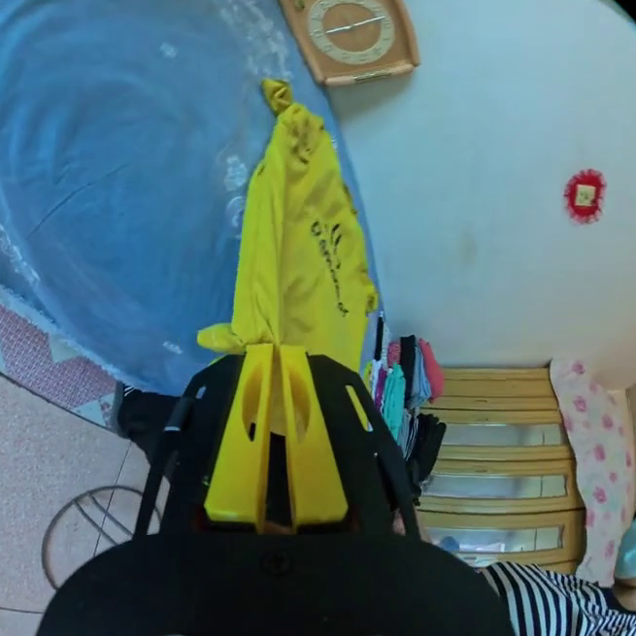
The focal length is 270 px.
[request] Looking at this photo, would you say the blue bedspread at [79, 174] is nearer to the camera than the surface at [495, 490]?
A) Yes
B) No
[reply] A) Yes
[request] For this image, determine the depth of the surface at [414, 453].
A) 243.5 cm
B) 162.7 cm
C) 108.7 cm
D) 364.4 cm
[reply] B) 162.7 cm
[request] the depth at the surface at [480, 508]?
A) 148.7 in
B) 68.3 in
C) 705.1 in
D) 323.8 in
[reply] B) 68.3 in
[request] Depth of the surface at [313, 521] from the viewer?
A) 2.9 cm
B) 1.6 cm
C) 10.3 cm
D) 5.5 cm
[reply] D) 5.5 cm
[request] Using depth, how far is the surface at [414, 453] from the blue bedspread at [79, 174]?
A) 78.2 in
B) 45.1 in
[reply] A) 78.2 in
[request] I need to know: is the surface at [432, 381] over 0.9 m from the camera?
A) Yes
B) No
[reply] A) Yes
